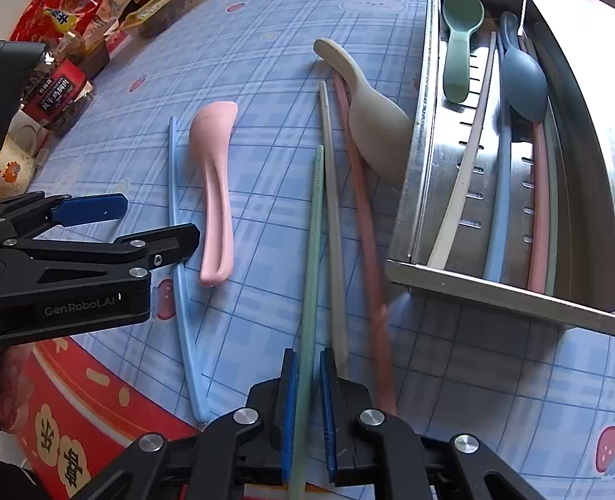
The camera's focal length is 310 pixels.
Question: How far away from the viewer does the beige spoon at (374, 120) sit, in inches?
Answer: I'd say 5.2 inches.

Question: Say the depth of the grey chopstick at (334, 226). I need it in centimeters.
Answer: Maybe 14.7 centimeters.

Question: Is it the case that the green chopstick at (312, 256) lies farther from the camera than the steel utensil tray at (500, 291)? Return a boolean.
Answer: true

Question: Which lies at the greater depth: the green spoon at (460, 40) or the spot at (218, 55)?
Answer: The spot at (218, 55), I'd say.

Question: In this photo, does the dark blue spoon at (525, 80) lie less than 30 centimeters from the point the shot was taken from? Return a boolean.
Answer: true

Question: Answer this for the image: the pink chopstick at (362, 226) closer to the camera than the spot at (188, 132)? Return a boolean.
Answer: true

